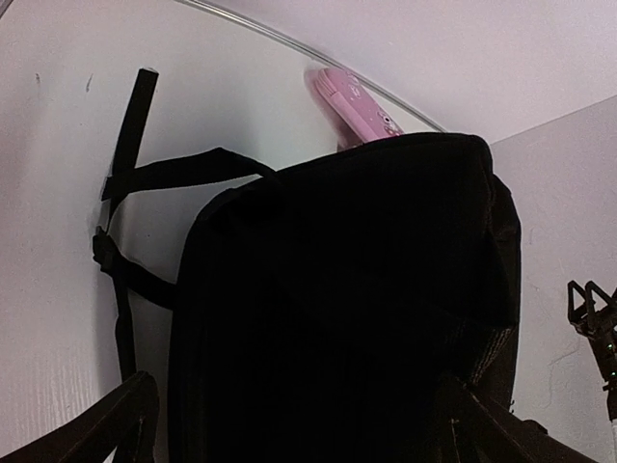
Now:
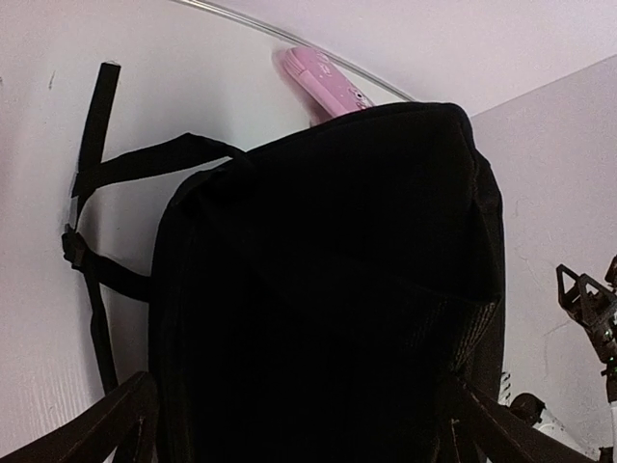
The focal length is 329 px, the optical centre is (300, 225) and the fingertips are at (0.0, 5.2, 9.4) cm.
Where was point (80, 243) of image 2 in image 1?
[110, 246]
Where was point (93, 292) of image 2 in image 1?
[120, 296]
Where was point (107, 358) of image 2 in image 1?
[130, 362]
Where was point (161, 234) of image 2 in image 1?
[189, 245]
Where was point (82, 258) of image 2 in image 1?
[111, 262]
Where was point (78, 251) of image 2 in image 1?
[108, 254]
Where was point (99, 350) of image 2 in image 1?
[123, 354]
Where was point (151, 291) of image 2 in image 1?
[176, 299]
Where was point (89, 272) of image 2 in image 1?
[117, 276]
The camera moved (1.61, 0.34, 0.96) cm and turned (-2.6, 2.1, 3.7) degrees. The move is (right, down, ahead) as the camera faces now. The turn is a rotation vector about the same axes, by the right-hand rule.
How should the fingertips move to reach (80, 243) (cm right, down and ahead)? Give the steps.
Match in image 1: (110, 246)
Lens distortion: too large to triangulate
Depth ≈ 24.8 cm
Right of the camera ≈ -19.6 cm
Down from the camera ≈ 1.6 cm
From the fingertips = (right, down, depth) - fingertips = (-19.6, 1.6, 24.8) - (0.0, 5.2, 9.4) = (-19.6, -3.6, 15.4) cm
If I closed now, would that point be between the fingertips? no
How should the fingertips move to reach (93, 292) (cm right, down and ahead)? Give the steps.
Match in image 1: (120, 296)
Lens distortion: too large to triangulate
Depth ≈ 25.7 cm
Right of the camera ≈ -19.1 cm
Down from the camera ≈ 6.2 cm
From the fingertips = (right, down, depth) - fingertips = (-19.1, 6.2, 25.7) - (0.0, 5.2, 9.4) = (-19.1, 1.0, 16.3) cm
If I closed now, would that point be between the fingertips? no
